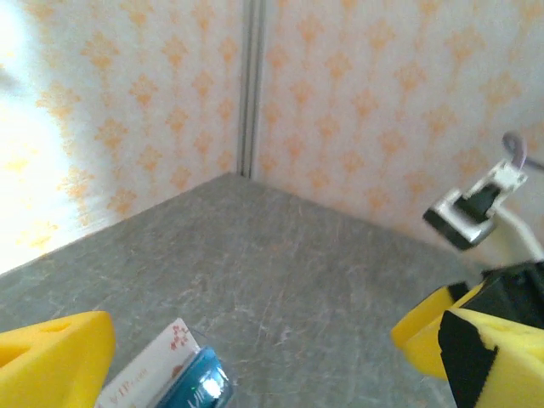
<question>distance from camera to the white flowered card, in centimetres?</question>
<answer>~26.0 centimeters.</answer>
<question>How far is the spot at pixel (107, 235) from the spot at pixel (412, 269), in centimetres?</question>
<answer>~52.2 centimeters.</answer>
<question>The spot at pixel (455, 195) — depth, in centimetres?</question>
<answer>~24.2 centimeters.</answer>
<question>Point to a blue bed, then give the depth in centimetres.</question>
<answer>There isn't a blue bed in this view.</answer>
